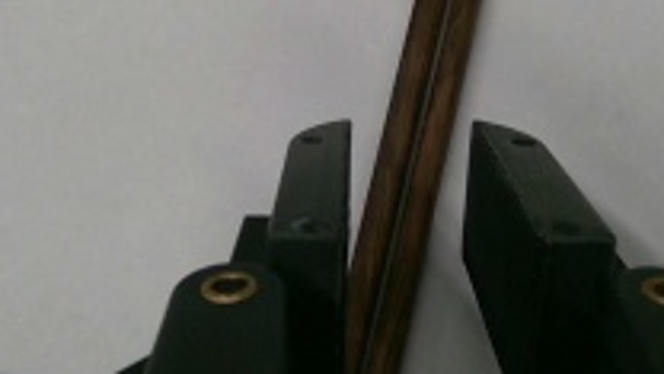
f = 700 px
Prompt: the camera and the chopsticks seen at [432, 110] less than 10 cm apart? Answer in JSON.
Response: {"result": false}

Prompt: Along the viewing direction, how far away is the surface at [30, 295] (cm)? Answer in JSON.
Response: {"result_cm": 13.2}

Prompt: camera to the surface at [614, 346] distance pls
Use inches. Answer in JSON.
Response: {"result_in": 2.5}

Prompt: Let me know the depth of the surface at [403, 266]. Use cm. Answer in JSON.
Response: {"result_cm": 12.0}

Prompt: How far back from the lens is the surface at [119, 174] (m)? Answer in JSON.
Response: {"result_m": 0.139}

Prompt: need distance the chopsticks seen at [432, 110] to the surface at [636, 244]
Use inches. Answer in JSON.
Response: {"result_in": 1.7}

